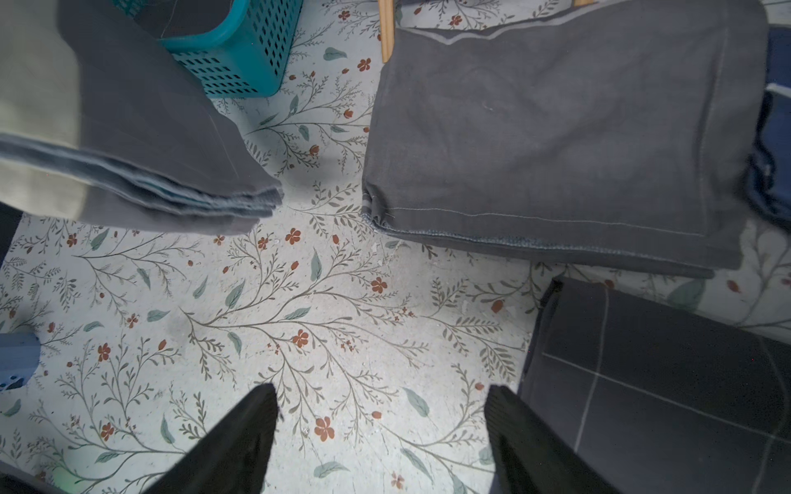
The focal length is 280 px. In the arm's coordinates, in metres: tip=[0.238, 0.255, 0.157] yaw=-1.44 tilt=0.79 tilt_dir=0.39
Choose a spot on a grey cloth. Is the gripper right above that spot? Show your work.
Grey cloth: at (561, 138)
Spot straight below the gripper: (431, 360)
Offset right in the image ≈ 0.116 m
Offset up in the image ≈ 0.164 m
Image right, in the arm's axes = (cos(yaw), sin(yaw)) = (cos(-1.44), sin(-1.44)) = (0.130, -0.991)
Image up, in the arm's axes = (-sin(yaw), cos(yaw)) = (0.991, 0.130)
Move = offset right × image right + offset up × image up = 0.116 × (0.130, -0.991) + 0.164 × (0.991, 0.130) = (0.178, -0.094) m
Target = tip + move = (0.238, 0.255) + (0.178, -0.094) = (0.416, 0.161) m
Distance to move = √(0.178² + (-0.094)²) = 0.201 m
Lined up (within 0.02 m)? 0.201 ≥ 0.02, so no
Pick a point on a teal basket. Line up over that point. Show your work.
Teal basket: at (237, 57)
Spot straight below the gripper: (431, 360)
Offset right in the image ≈ -0.175 m
Offset up in the image ≈ 0.269 m
Image right, in the arm's axes = (cos(yaw), sin(yaw)) = (cos(-1.44), sin(-1.44)) = (0.130, -0.991)
Image up, in the arm's axes = (-sin(yaw), cos(yaw)) = (0.991, 0.130)
Move = offset right × image right + offset up × image up = -0.175 × (0.130, -0.991) + 0.269 × (0.991, 0.130) = (0.244, 0.208) m
Target = tip + move = (0.238, 0.255) + (0.244, 0.208) = (0.482, 0.463) m
Distance to move = √(0.244² + 0.208²) = 0.321 m
Already lined up (within 0.02 m)? 0.321 ≥ 0.02, so no
